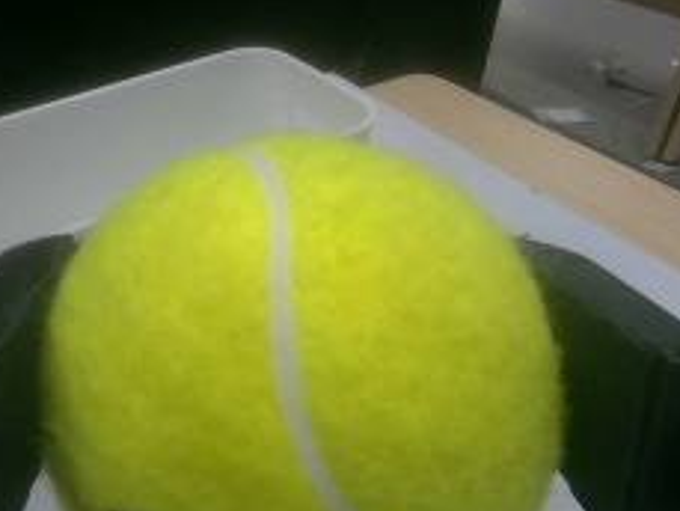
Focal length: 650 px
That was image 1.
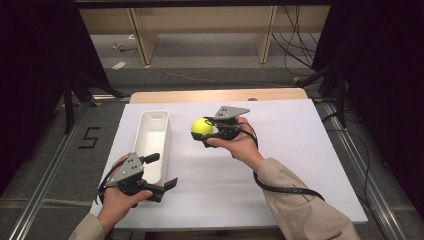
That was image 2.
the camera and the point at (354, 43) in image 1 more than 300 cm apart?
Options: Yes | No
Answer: No
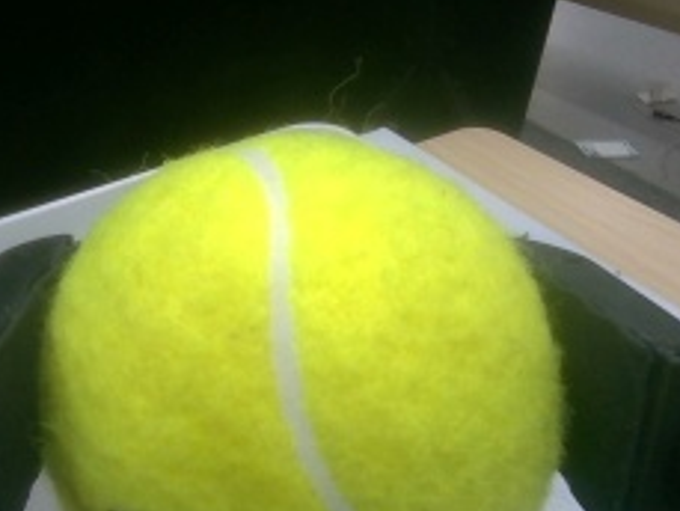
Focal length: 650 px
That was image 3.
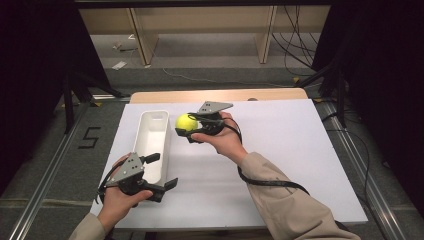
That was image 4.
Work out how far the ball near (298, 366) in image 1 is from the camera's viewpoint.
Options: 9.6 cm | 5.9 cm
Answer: 5.9 cm
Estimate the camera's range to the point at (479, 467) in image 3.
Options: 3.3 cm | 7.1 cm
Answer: 7.1 cm
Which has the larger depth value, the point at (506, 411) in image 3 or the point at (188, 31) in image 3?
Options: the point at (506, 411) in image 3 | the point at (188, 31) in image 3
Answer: the point at (188, 31) in image 3
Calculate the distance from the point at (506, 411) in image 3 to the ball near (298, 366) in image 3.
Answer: 2.5 cm
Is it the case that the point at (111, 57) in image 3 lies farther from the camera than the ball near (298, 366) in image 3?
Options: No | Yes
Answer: Yes
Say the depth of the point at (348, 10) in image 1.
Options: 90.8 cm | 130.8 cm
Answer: 130.8 cm
